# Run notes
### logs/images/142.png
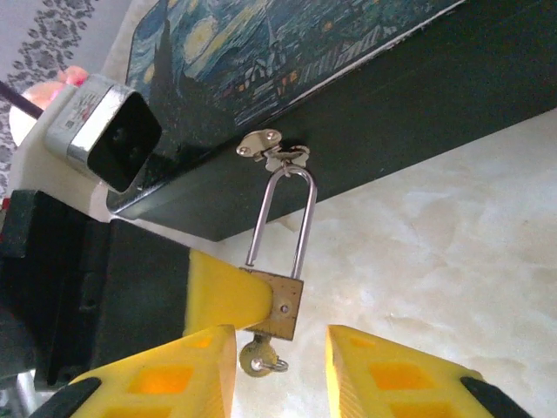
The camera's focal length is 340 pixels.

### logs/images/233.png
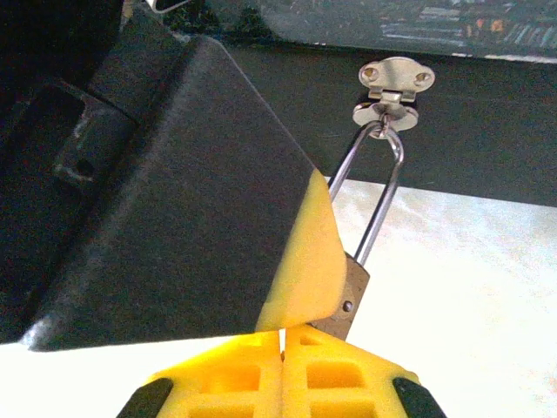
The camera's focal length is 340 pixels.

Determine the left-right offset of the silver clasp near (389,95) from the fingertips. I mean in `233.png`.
right: 1.4 in
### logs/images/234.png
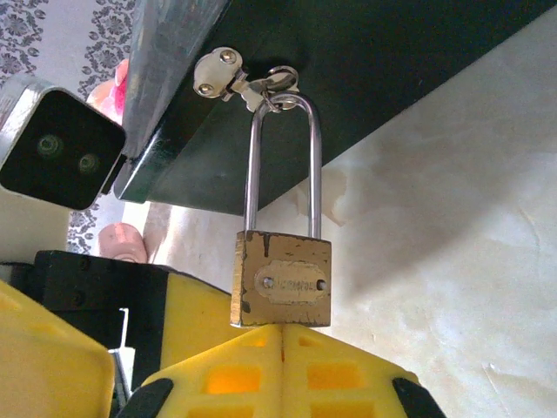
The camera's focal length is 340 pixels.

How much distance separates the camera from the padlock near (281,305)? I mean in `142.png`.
5.7 in
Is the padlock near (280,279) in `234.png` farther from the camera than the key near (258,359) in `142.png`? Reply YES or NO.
NO
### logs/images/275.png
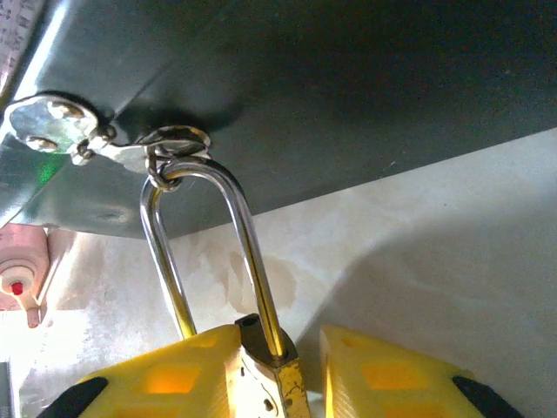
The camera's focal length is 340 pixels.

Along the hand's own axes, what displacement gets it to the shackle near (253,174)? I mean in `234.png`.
left: 0.3 in, up: 1.5 in and forward: 1.2 in
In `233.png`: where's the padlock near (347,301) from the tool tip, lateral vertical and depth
right: 0.8 in, up: 0.2 in and forward: 0.4 in
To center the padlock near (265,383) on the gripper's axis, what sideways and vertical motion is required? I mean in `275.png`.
left: 0.2 in and down: 0.4 in
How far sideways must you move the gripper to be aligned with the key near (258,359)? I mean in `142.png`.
left: 0.4 in
